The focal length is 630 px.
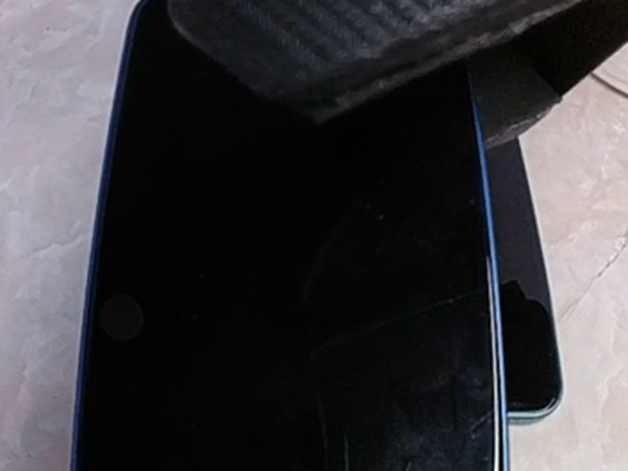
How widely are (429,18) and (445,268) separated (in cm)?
6.5

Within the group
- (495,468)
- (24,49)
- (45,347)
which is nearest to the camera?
(495,468)

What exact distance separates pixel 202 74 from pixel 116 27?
0.226 m

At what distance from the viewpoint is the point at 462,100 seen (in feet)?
0.386

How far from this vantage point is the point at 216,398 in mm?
97

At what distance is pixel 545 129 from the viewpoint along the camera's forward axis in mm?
285

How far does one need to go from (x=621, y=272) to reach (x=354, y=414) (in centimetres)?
18.3

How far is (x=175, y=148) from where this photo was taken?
0.114 m

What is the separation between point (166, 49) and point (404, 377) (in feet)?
0.258

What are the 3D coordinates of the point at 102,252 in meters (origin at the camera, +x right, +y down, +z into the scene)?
(-0.037, 0.003, 0.106)

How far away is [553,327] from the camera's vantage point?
8.17 inches

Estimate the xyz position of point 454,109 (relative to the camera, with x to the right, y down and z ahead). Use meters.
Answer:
(0.027, -0.024, 0.117)

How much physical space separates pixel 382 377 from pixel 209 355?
0.092 feet

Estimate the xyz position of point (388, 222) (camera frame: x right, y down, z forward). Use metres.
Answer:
(0.013, -0.002, 0.109)

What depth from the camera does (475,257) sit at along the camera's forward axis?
107mm

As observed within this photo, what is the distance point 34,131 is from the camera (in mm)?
263

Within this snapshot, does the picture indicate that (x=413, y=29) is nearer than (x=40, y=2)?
Yes

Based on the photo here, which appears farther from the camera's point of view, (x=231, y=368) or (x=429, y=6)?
(x=231, y=368)

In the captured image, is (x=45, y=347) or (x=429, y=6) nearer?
(x=429, y=6)

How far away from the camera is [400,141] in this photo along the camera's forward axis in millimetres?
114

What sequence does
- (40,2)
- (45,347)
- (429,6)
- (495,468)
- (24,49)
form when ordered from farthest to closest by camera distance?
(40,2) → (24,49) → (45,347) → (495,468) → (429,6)

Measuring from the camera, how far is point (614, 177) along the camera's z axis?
26.8cm
